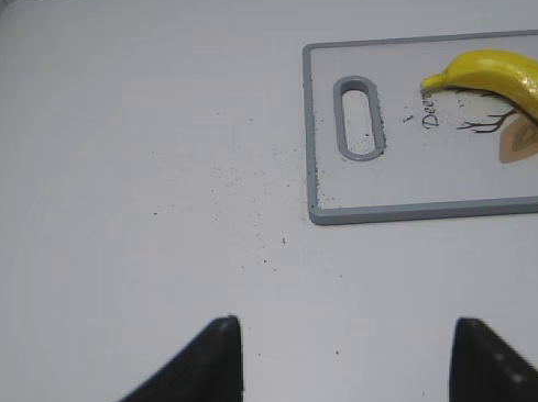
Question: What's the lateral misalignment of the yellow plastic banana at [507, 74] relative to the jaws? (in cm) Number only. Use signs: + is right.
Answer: +14

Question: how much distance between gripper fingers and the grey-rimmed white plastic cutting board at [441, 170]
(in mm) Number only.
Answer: 346

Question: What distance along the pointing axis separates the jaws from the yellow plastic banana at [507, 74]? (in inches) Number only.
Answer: 15

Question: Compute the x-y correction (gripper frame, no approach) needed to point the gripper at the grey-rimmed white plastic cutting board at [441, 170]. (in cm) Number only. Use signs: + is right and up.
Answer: [+8, -5]

